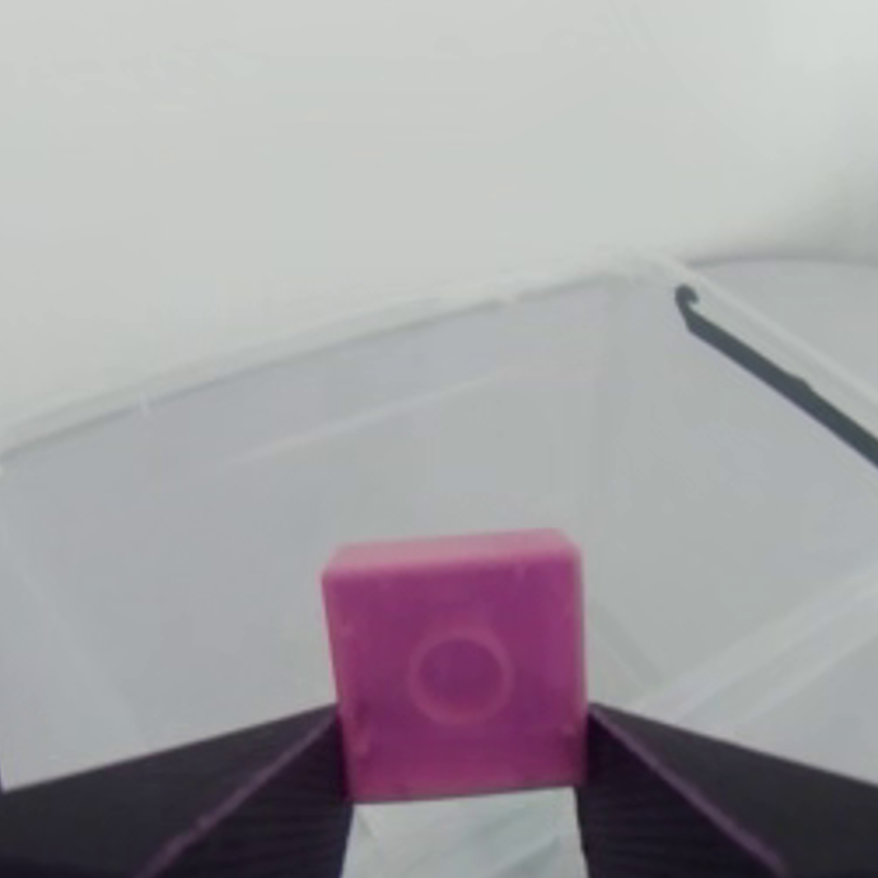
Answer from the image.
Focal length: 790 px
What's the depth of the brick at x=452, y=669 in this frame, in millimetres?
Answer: 97 mm
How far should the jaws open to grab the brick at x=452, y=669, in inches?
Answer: 1.2 in
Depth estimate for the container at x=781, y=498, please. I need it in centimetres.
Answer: 29.7 cm
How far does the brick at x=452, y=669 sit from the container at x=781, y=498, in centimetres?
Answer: 23.9 cm
